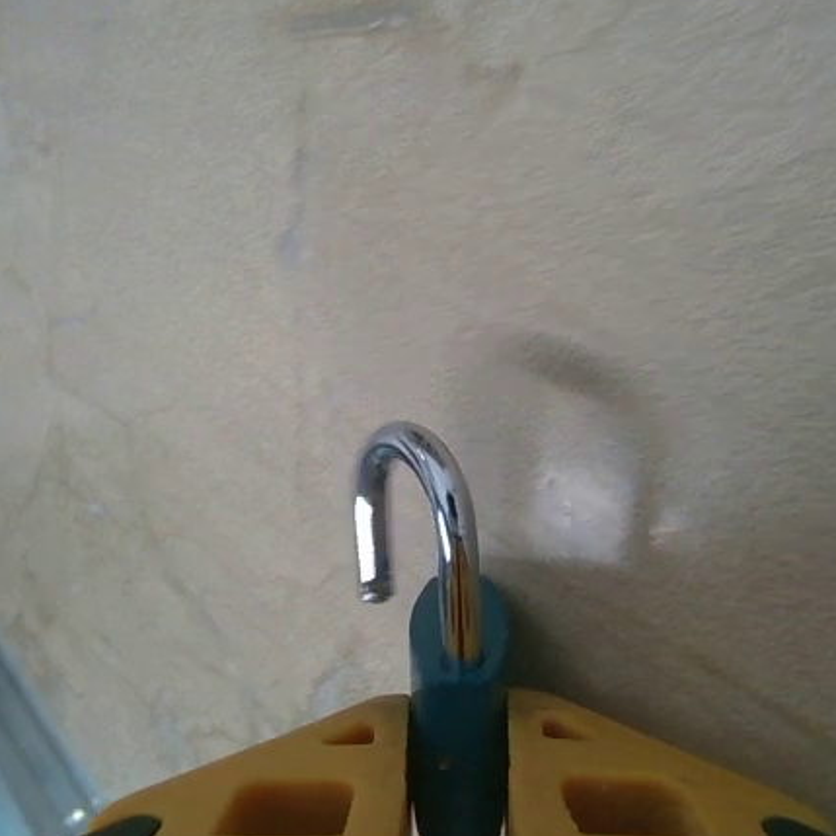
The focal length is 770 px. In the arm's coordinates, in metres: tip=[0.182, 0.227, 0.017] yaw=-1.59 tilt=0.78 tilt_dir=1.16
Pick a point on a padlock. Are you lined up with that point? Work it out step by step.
Padlock: at (456, 673)
Where the gripper would land if lowered straight down: (514, 699)
Gap right in the image ~ 0.007 m, after correcting for the viewing angle (in raw pixels, the point is left of the landing spot)
Gap up in the image ~ 0.012 m
Image right, in the arm's axes = (cos(yaw), sin(yaw)) = (cos(-1.59), sin(-1.59)) = (-0.019, -1.000)
Image up, in the arm's axes = (-sin(yaw), cos(yaw)) = (1.000, -0.019)
Move = gap right * image right + gap up * image up = 0.007 * (-0.019, -1.000) + 0.012 * (1.000, -0.019) = (0.012, -0.007) m
New position = tip + move = (0.182, 0.227) + (0.012, -0.007) = (0.194, 0.220) m
Distance to move = sqrt(0.012**2 + (-0.007)**2) = 0.014 m
Lined up (within 0.02 m)? 0.014 < 0.02, so yes
